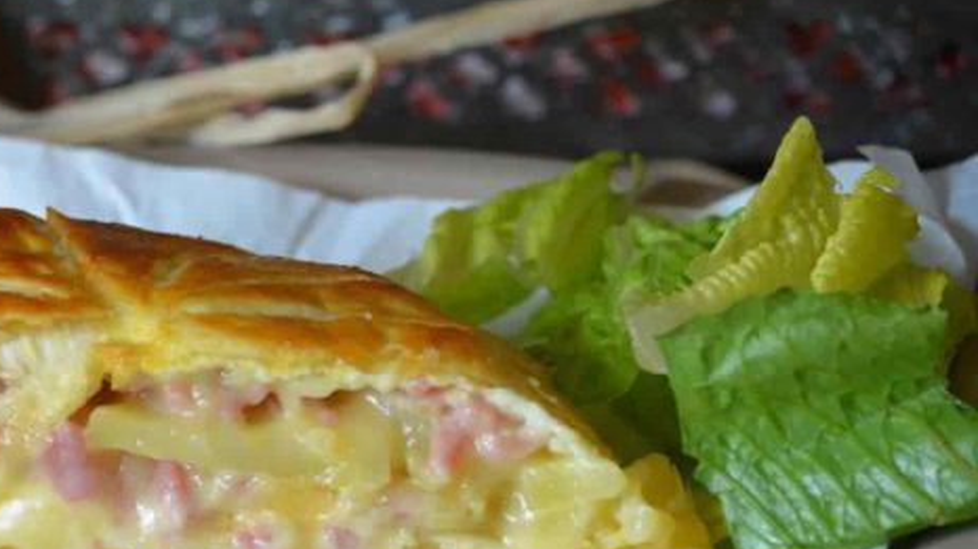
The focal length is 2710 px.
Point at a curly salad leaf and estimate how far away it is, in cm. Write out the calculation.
Pixel: (518, 242)
Edges: (419, 293), (617, 194)
Apparent size = sqrt((617 - 419)^2 + (293 - 194)^2) = 221 px
Actual size ≈ 3.5 cm
Depth = focal length * actual size / apparent size = 2710 * 3.5 / 221 = 42.9 cm
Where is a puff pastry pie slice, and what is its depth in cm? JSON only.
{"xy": [108, 438], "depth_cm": 35.9}
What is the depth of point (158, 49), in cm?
54.6
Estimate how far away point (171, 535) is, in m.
0.363
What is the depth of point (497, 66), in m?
0.540
